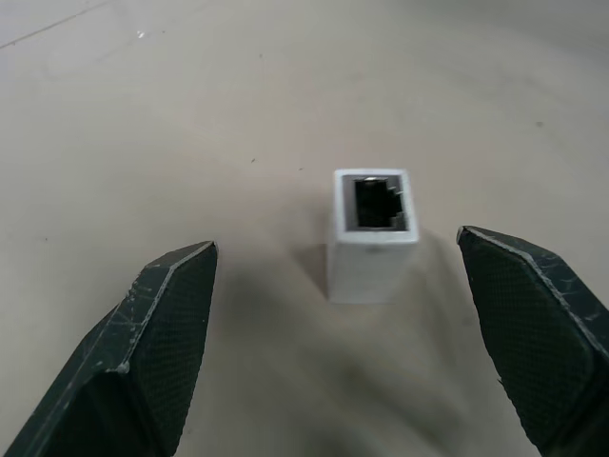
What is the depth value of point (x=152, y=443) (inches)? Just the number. 2.5
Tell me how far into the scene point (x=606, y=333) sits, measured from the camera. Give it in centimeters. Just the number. 5.6
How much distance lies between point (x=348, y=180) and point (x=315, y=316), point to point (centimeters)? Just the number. 4.1
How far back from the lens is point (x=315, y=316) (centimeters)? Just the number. 11.0
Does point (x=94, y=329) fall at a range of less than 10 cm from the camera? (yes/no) yes
